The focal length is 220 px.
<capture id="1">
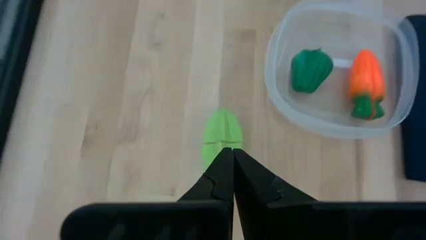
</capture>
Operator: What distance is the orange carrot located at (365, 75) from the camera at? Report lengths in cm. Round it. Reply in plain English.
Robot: 27cm.
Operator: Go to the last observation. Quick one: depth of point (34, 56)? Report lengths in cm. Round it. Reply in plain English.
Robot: It's roughly 33cm from the lens.
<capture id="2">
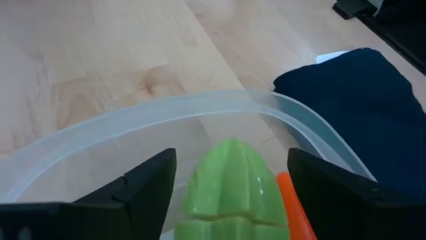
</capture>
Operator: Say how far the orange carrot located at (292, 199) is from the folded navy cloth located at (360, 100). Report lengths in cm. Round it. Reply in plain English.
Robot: That's roughly 12cm.
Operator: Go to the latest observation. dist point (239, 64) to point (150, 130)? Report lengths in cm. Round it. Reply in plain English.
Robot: They're about 10cm apart.
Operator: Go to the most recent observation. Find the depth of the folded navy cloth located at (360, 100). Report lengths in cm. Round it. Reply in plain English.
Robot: That's 17cm.
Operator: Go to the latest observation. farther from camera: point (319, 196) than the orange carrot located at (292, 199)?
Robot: nope
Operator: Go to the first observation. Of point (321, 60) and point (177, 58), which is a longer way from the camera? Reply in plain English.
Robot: Point (177, 58) is further.
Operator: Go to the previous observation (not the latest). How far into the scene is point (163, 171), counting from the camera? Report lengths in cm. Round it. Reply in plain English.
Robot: 29cm, roughly.
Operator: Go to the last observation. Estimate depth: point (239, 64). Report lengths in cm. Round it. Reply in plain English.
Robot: The camera is 20cm from point (239, 64).
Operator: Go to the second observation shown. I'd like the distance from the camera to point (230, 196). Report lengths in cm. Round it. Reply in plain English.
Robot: That's 10cm.
